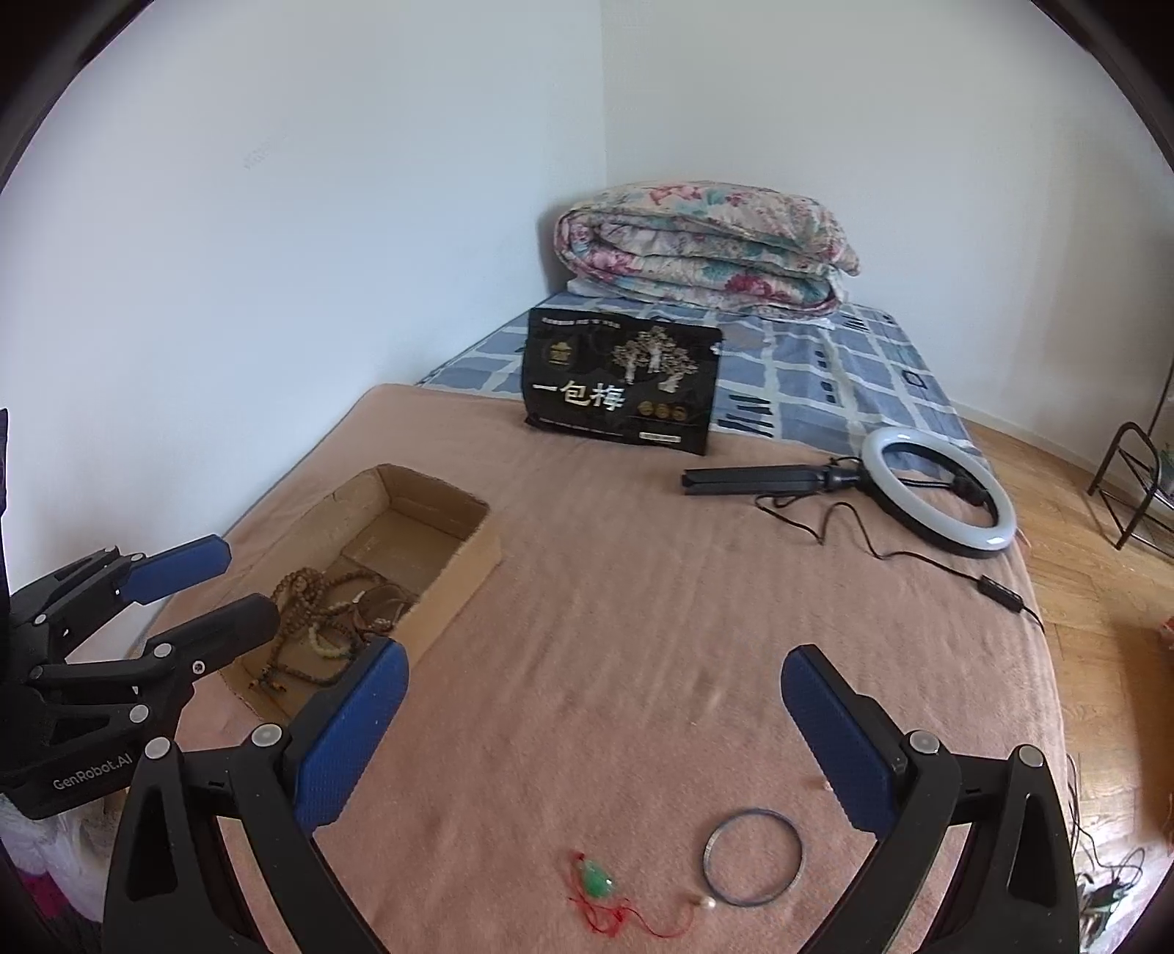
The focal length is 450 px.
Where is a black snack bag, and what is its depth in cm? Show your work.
Location: (605, 376)
Edge pixels: (608, 439), (627, 316)
Span in pixels = √((627 − 608)² + (439 − 316)²) = 124 px
Physical span ≈ 14.8 cm
Distance from the camera = focal length × physical span ÷ span in pixels = 450 × 14.8 ÷ 124 = 53.7 cm
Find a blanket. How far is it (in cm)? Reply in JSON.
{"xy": [743, 249], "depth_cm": 88.6}
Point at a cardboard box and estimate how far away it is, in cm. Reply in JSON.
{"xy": [405, 525], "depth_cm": 44.3}
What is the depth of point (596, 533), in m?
0.438
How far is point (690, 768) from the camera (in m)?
0.264
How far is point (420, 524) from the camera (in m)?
0.445
